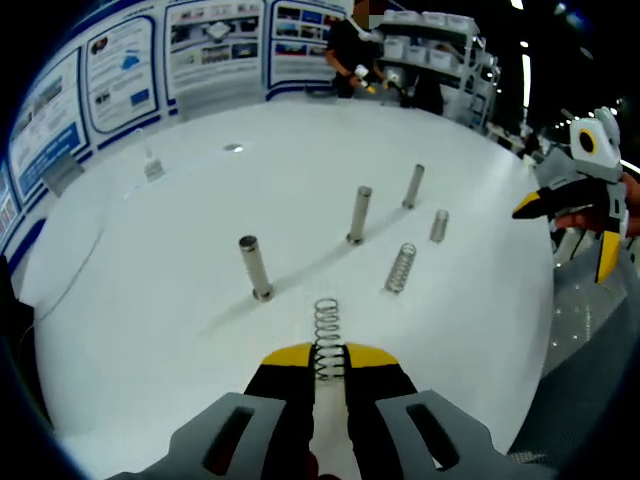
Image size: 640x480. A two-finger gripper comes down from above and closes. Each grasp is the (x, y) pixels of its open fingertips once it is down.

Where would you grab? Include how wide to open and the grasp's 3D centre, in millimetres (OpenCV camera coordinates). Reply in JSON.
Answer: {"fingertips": [[385, 250], [424, 265]], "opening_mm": 42, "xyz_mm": [78, 13, 193]}

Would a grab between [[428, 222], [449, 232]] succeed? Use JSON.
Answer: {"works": true}

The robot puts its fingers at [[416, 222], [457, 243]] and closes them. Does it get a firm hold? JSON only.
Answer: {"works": true}

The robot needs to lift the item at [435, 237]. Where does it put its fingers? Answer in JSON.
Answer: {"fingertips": [[424, 220], [452, 234]]}

